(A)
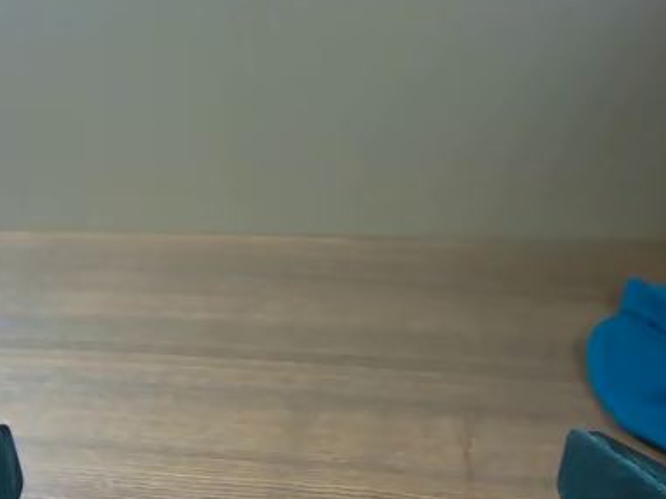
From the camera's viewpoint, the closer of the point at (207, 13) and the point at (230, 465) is the point at (230, 465).
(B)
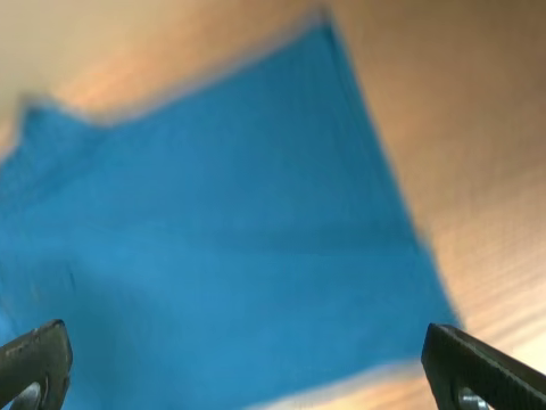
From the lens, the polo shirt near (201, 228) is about 53.0 cm away.
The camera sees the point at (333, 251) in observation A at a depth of 59.6 cm.
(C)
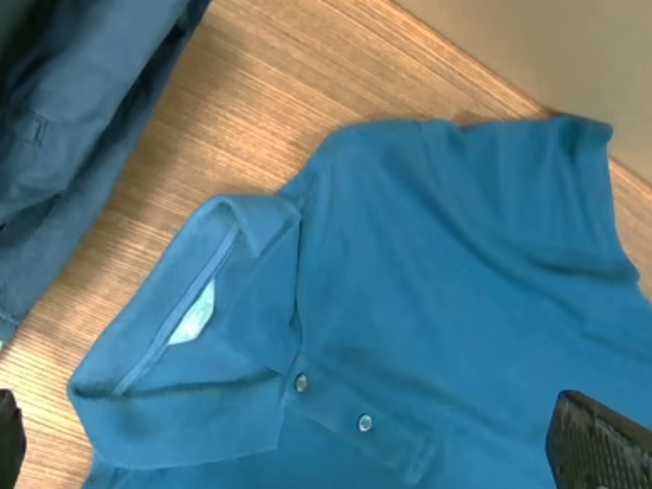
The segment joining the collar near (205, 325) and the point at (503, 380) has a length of 25.0 cm.
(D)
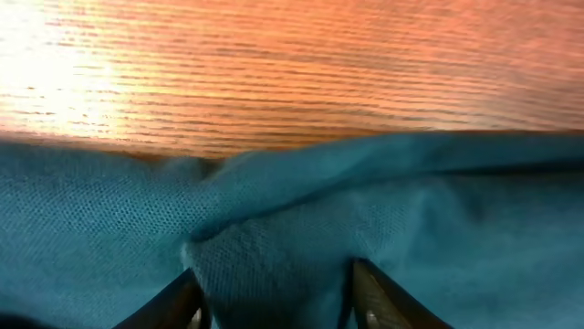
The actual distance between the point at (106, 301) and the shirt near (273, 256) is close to 6.7 cm.
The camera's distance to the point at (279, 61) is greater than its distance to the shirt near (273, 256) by 2.8 cm.
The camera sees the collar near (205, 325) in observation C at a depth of 36.1 cm.
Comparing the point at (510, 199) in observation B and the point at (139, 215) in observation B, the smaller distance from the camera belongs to the point at (510, 199) in observation B.
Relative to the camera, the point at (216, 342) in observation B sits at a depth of 49.0 cm.
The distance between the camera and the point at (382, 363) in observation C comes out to 41.4 cm.
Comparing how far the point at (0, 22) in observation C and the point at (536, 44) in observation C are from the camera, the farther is the point at (536, 44) in observation C.
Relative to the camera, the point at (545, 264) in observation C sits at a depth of 47.6 cm.
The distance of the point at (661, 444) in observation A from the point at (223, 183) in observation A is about 45.0 cm.
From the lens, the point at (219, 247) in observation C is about 36.0 cm away.
